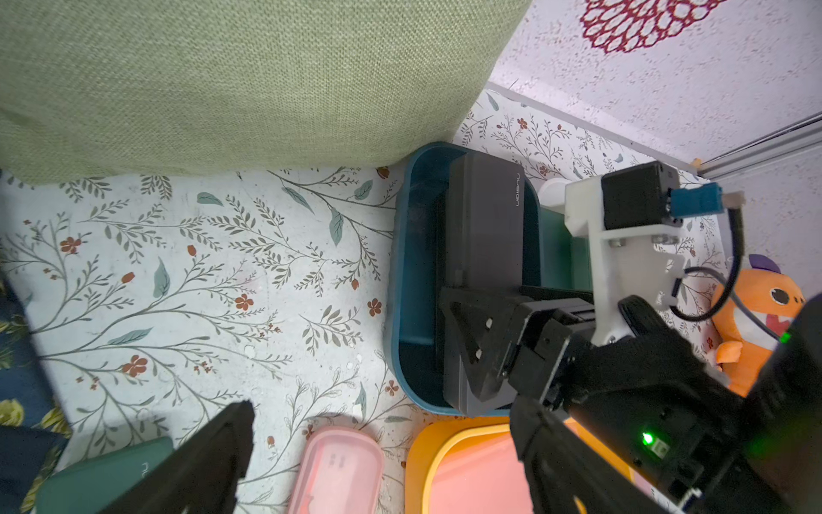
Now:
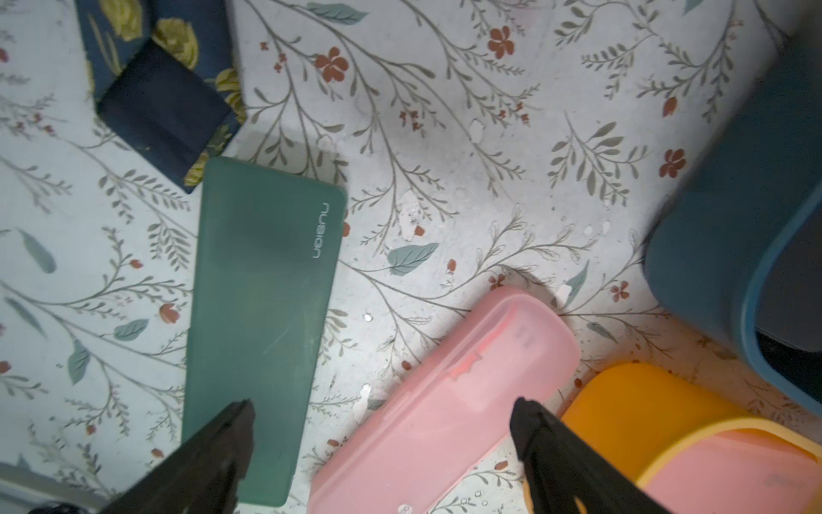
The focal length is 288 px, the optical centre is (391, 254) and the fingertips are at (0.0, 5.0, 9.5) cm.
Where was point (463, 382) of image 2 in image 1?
out of view
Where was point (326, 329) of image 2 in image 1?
out of view
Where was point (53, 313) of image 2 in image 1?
out of view
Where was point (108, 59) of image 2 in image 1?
out of view
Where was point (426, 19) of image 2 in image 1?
[192, 313]
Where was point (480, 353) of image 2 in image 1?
[310, 494]
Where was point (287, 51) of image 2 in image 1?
[99, 374]
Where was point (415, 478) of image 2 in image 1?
out of view
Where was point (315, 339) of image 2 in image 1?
out of view
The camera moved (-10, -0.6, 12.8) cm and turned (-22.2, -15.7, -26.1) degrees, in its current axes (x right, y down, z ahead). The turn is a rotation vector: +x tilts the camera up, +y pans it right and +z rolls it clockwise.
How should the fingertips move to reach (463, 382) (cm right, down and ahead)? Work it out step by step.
Same point in image 1: out of view, so can't triangulate
Estimated depth ≈ 18.2 cm
Right of the camera ≈ 4.6 cm
Down from the camera ≈ 7.6 cm
Offset = (right, down, depth) - fingertips = (4.6, 7.6, 18.2) - (0.0, 5.0, 9.5) = (4.6, 2.6, 8.7) cm
Between the fingers? no
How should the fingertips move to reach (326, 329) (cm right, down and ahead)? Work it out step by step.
Same point in image 1: out of view, so can't triangulate
Estimated depth ≈ 18.5 cm
Right of the camera ≈ -4.1 cm
Down from the camera ≈ 4.5 cm
Offset = (right, down, depth) - fingertips = (-4.1, 4.5, 18.5) - (0.0, 5.0, 9.5) = (-4.1, -0.5, 9.0) cm
Between the fingers? no
